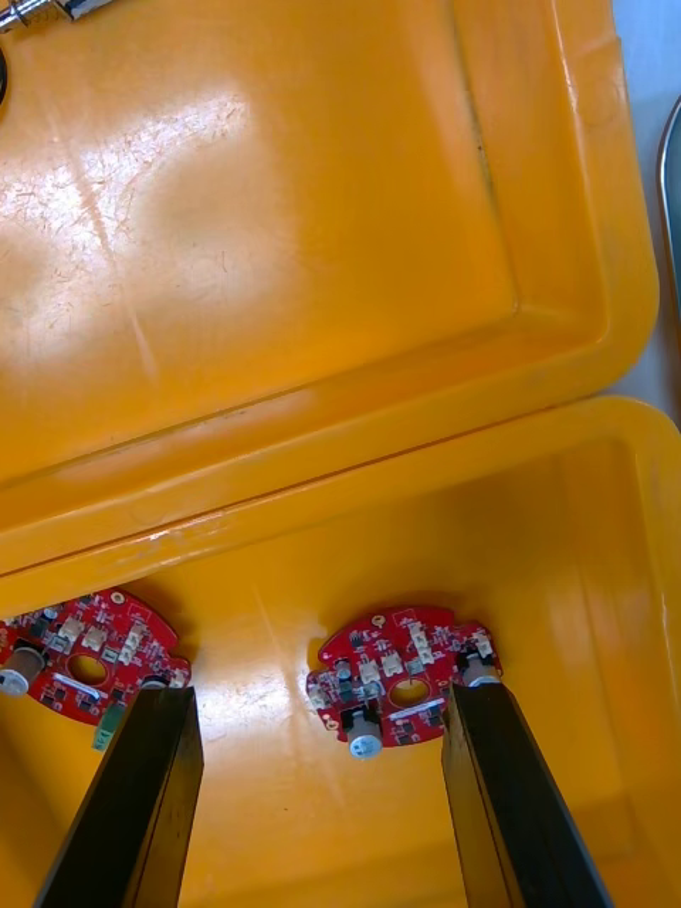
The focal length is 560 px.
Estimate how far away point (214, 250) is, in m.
0.221
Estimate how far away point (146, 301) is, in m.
0.227
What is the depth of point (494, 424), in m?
0.174
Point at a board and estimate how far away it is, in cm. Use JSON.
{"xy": [406, 674], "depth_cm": 26.1}
